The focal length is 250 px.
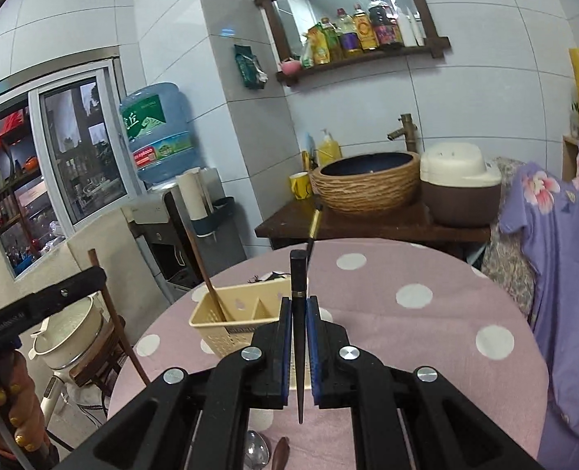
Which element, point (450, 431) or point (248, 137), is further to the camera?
point (248, 137)

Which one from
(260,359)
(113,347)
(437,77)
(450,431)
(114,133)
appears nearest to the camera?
(450,431)

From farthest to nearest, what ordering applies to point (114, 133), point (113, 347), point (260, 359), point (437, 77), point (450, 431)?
point (114, 133)
point (437, 77)
point (113, 347)
point (260, 359)
point (450, 431)

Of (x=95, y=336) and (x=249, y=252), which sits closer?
(x=95, y=336)

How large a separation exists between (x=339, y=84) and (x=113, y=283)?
4.275ft

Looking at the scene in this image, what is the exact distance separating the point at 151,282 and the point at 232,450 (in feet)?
3.973

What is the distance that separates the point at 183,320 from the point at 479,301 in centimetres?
61.5

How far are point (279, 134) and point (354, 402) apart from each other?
112.2 cm

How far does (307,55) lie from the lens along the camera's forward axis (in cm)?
84.9

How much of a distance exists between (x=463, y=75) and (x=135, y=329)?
5.829 ft

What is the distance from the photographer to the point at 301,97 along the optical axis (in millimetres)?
1059

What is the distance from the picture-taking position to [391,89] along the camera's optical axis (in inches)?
33.25

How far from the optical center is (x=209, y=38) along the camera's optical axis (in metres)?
0.688

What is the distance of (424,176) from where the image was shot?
568 millimetres

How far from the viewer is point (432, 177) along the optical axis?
21.15 inches

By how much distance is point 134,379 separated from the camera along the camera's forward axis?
0.375m

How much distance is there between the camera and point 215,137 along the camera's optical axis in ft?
2.963

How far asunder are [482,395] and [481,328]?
0.121 meters

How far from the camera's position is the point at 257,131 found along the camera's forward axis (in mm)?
948

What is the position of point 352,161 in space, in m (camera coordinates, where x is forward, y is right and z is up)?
(0.967, 0.250, 0.298)

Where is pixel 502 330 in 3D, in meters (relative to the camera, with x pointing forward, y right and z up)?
(0.266, 0.330, -0.148)

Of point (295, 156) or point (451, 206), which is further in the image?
point (295, 156)

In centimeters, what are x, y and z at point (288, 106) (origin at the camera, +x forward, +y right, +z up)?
(110.9, -1.1, 62.3)
